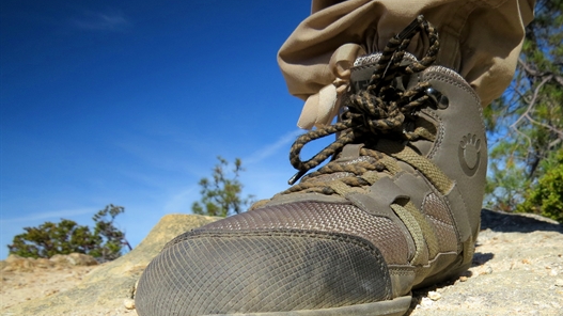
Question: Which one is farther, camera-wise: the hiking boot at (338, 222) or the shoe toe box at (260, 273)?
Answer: the hiking boot

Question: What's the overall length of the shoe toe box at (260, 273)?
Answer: 10.9 centimetres

